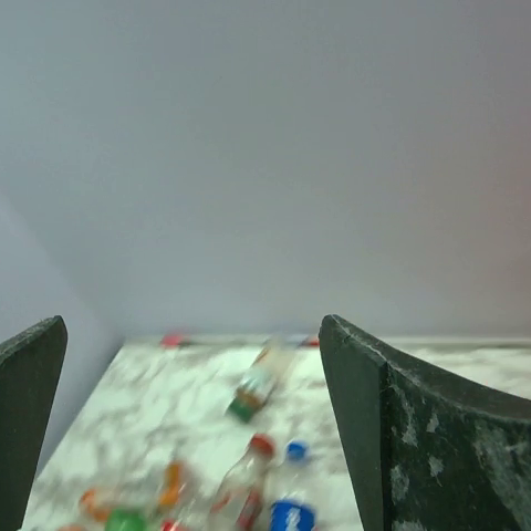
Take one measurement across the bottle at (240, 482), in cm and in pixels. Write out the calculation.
True size ≈ 5.5 cm
Endpoints: (224, 477), (262, 490)
Size in pixels = √((262 - 224)² + (490 - 477)²) = 40 px
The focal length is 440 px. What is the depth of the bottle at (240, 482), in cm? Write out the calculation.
Distance from the camera = focal length · true size / size in pixels = 440 · 5.5 / 40 = 60.5 cm
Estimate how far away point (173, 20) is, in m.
0.540
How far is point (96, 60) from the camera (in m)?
0.627
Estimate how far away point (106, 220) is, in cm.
88.0
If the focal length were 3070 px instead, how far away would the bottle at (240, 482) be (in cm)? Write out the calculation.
Distance from the camera = focal length · true size / size in pixels = 3070 · 5.5 / 40 = 422.1 cm
